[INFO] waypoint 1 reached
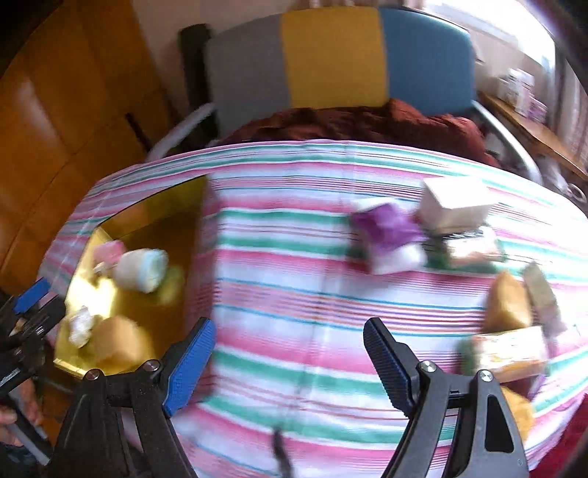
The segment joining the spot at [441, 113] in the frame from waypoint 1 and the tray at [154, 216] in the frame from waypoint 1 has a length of 98 cm.
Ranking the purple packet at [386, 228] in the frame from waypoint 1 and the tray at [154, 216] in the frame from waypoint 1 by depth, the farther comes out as the tray.
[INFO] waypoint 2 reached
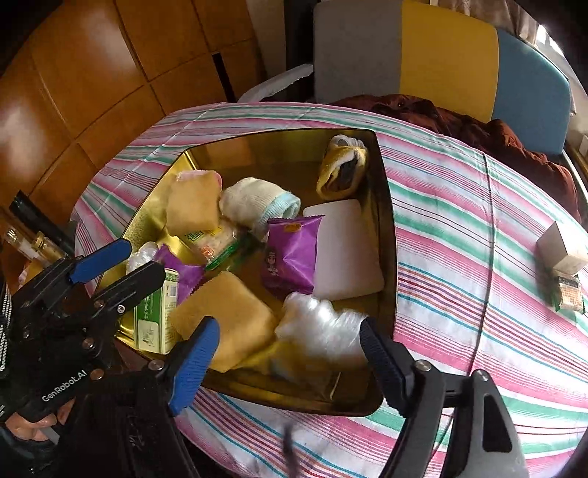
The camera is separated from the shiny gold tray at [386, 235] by 16 cm.
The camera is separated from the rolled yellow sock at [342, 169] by 21 cm.
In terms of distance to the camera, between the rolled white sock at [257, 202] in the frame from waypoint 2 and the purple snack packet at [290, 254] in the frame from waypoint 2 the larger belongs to the rolled white sock.
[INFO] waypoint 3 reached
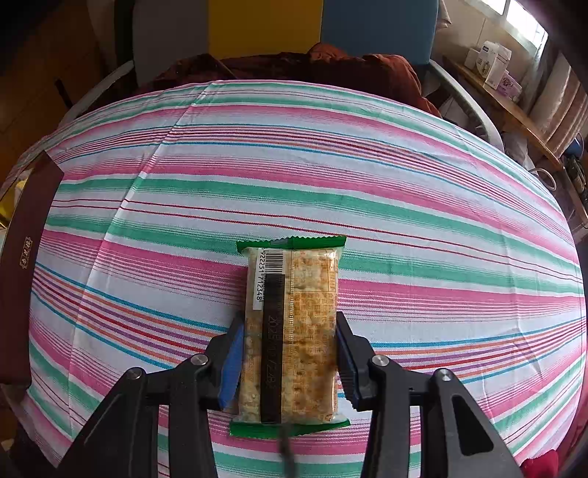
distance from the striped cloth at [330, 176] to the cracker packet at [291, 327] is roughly 11 cm
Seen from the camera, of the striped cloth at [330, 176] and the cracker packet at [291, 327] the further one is the striped cloth.
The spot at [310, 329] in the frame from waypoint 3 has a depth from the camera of 10 cm.
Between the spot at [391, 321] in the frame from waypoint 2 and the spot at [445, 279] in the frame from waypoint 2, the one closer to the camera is the spot at [391, 321] in the frame from waypoint 2.
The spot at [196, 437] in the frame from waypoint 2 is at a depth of 14 cm.
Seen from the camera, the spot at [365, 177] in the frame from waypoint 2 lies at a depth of 22 cm.
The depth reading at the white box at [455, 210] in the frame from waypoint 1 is 20 cm.
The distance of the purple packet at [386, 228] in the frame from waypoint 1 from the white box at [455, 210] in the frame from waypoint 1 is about 10 cm.
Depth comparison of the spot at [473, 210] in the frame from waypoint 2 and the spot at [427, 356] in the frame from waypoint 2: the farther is the spot at [473, 210] in the frame from waypoint 2.
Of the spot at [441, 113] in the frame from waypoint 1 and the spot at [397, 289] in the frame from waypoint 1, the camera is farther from the spot at [441, 113] in the frame from waypoint 1.
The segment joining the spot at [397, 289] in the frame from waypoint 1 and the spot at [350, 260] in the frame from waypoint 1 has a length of 6 cm.
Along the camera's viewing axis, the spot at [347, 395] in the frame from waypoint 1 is 16 cm out.
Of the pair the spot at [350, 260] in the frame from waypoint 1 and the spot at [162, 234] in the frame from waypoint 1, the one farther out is the spot at [162, 234] in the frame from waypoint 1.
